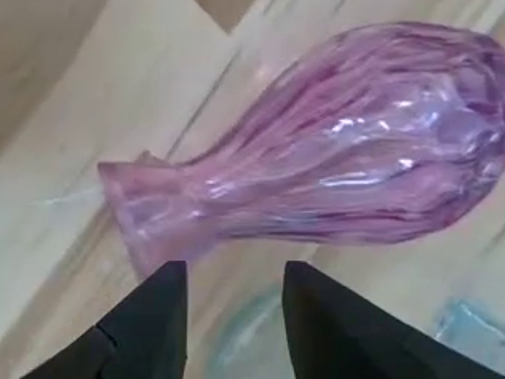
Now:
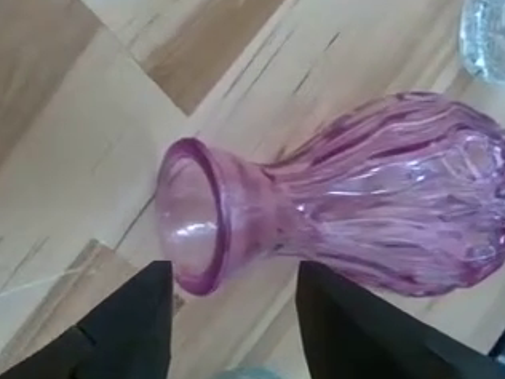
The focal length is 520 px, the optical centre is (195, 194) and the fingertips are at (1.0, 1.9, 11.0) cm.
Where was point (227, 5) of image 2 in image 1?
out of view
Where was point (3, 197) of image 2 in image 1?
[64, 108]
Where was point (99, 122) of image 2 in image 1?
[144, 39]
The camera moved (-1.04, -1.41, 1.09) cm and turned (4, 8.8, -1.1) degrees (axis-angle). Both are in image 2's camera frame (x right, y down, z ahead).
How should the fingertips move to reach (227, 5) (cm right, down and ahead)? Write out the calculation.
In image 1: out of view, so can't triangulate
Depth by eye ≈ 13.1 cm
Right of the camera = (x - centre x) · depth / focal length = (227 - 195) · 13.1 / 520 = 0.8 cm
Down from the camera = (y - centre y) · depth / focal length = (5 - 194) · 13.1 / 520 = -4.8 cm
Offset = (right, down, depth) - fingertips = (0.8, -4.8, 13.1) - (1.0, 1.9, 11.0) = (-0.2, -6.7, 2.1) cm
Between the fingers? no
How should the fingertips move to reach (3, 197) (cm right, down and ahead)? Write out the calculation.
In image 1: (64, 108)
Lens distortion: small
Corrected for the turn = (64, 108) rotated by (-4, -8.8, 1.1) degrees = (-22, 138)
Parallax in y = 138 - 197 = -59 px
Pixels from centre = 138 - 194 = -56 px
Depth = (focal length · move down - pixels from centre · move ahead) / parallax = (520 · (-1.41) - (-56) · 1.09) / (-59) = (-733.2 - (-61.04)) / (-59) = -672.16 / (-59) = 11.4 cm
Right of the camera = (x - centre x) · depth / focal length = (3 - 195) · 11.4 / 520 = -4.2 cm
Down from the camera = (y - centre y) · depth / focal length = (197 - 194) · 11.4 / 520 = 0.1 cm
Offset = (right, down, depth) - fingertips = (-4.2, 0.1, 11.4) - (1.0, 1.9, 11.0) = (-5.2, -1.8, 0.4) cm
Between the fingers? no
